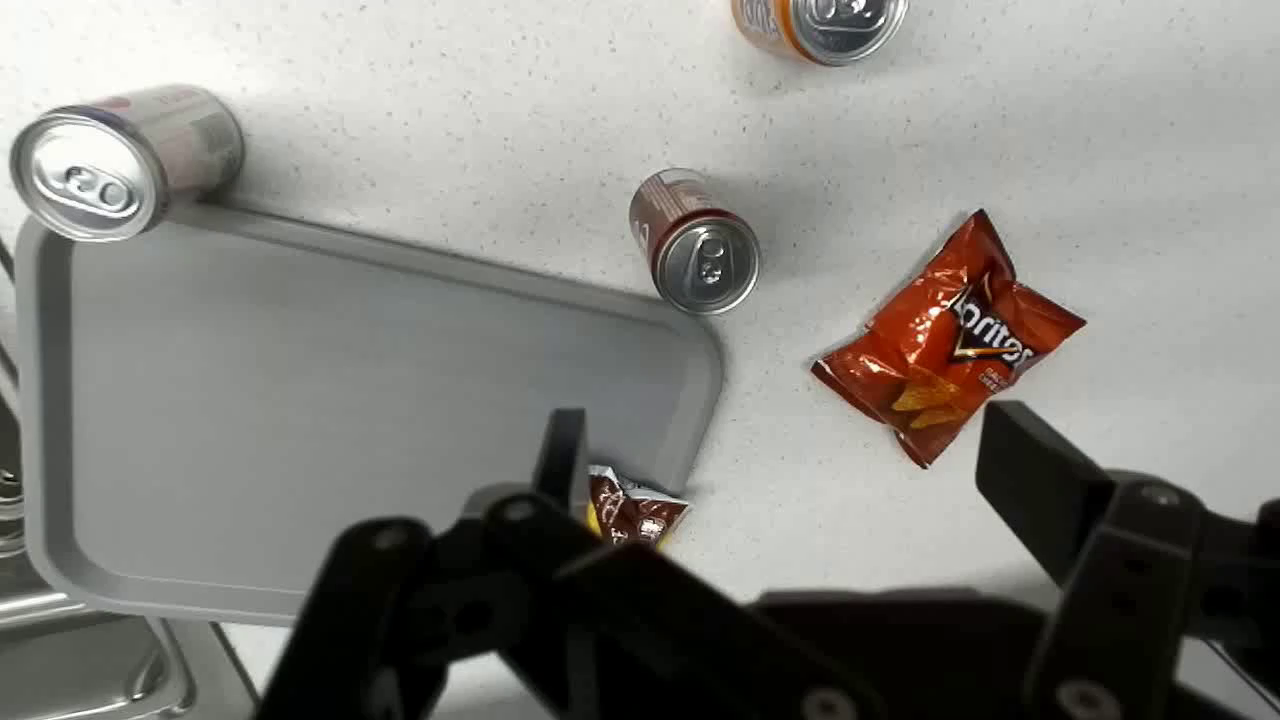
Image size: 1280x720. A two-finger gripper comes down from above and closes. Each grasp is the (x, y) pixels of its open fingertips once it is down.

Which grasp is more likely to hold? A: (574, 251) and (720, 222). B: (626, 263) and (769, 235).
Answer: B

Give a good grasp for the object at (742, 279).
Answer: [[636, 287], [760, 206]]

